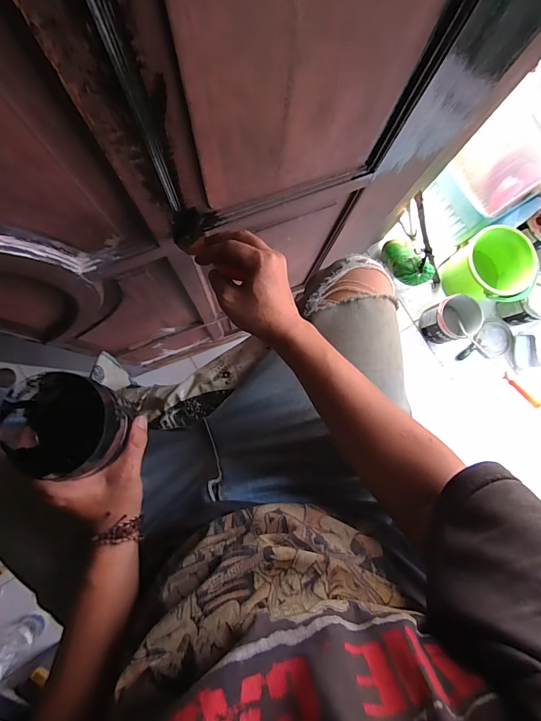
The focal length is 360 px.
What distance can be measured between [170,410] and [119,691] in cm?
30.6

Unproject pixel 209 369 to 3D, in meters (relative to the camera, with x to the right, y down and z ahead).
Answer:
(-0.091, 0.014, 0.540)

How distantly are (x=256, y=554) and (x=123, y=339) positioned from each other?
2.448 ft

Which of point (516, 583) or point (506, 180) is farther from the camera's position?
point (506, 180)

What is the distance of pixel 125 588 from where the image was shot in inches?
13.46

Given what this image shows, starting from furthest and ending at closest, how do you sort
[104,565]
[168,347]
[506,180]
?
1. [506,180]
2. [168,347]
3. [104,565]

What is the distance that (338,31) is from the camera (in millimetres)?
266

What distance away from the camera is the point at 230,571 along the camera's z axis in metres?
0.271

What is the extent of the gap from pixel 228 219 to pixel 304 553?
0.402 meters

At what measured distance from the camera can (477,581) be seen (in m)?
0.217

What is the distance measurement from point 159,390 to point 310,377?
11.55 inches

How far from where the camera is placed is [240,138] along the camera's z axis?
0.342 metres

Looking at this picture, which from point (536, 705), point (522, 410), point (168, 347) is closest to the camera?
point (536, 705)

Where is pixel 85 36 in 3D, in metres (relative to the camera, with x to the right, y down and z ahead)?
(-0.103, -0.180, 0.202)

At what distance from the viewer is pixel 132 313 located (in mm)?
712

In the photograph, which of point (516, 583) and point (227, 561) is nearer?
point (516, 583)

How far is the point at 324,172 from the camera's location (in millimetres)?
470

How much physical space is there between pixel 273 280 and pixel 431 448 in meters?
0.204

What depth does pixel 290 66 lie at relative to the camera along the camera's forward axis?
283mm

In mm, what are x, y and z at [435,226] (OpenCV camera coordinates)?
(747, -607, 1640)

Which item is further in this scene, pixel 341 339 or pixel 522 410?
pixel 522 410

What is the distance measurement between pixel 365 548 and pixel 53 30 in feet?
1.342

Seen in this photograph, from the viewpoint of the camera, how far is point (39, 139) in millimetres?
263
